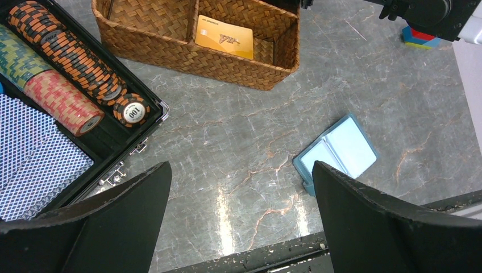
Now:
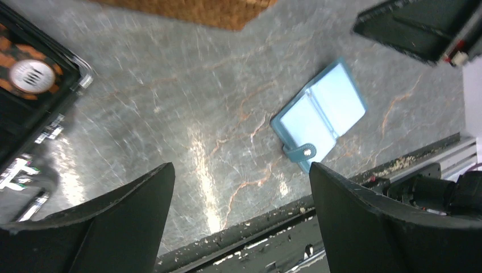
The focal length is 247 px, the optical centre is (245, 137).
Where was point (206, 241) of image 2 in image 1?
[234, 261]
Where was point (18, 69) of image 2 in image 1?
[128, 107]
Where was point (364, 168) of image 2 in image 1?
hidden
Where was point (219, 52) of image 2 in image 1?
[253, 104]
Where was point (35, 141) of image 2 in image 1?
[129, 153]
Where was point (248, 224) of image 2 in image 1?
[271, 251]
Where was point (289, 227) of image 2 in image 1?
[309, 259]
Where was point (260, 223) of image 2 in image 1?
[282, 252]
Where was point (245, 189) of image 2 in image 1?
[270, 216]
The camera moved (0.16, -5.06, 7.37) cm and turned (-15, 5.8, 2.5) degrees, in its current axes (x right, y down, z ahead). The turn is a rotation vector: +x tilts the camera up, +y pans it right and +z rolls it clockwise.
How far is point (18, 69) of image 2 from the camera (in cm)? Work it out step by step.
Same point in image 1: (128, 107)
Lens distortion: small
With the camera's turn undone = (128, 107) rotated by (15, -5.8, -2.5) degrees = (83, 40)
Disparity in x = 83 - 18 = 65 px
Pixels from centre = 83 - 245 = -162 px
Depth = (focal length × move right - pixels from centre × move ahead) / disparity = (247 × 0.16 - (-162) × 7.37) / 65 = (39.52 - (-1193.94)) / 65 = 1233.46 / 65 = 19.0 cm
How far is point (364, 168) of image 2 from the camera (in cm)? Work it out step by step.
Same point in image 1: hidden, so can't triangulate
Depth by eye ≈ 43.4 cm
